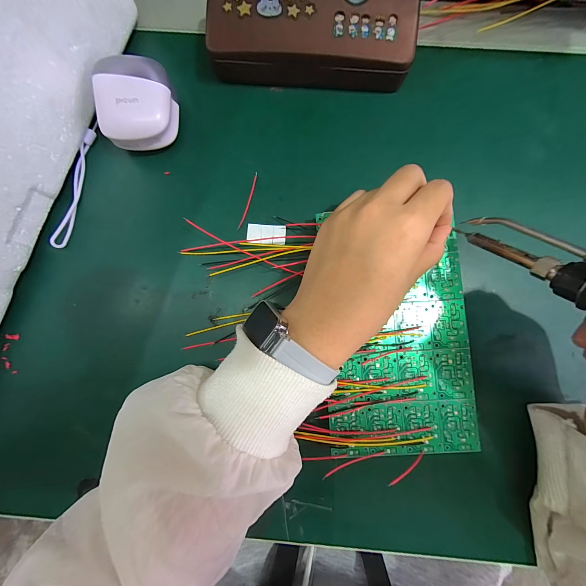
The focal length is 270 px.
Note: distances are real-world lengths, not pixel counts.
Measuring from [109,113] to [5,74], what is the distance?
5.1 cm

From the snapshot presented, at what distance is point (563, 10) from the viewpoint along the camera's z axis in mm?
223

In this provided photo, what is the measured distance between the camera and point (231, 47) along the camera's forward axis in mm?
196

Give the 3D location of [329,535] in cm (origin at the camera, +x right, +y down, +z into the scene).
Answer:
(2.6, 17.5, 19.5)

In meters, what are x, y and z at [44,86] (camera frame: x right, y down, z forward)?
(-0.162, -0.135, 0.174)

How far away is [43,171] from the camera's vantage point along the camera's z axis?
0.191 m

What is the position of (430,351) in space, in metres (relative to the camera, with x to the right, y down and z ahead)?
(0.098, 0.042, 0.193)

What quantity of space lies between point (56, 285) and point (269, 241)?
17.6 centimetres

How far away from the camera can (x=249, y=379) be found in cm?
14.7

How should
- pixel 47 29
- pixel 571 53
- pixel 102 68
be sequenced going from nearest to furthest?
pixel 47 29
pixel 102 68
pixel 571 53

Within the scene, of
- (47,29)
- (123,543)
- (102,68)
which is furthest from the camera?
(102,68)

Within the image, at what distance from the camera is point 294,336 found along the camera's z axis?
0.505ft

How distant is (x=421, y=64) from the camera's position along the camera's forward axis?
8.73 inches

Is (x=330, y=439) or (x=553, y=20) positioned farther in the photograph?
(x=553, y=20)

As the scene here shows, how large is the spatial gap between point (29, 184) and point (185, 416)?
19.3 centimetres

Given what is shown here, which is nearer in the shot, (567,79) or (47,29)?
(47,29)

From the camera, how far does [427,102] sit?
217mm

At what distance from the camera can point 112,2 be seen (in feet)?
0.640

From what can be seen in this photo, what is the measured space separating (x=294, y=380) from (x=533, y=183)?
246 mm

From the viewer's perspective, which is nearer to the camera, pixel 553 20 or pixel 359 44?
pixel 359 44

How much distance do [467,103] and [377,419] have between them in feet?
0.846

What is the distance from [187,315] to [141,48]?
8.99 inches

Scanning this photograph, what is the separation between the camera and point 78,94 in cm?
19.6
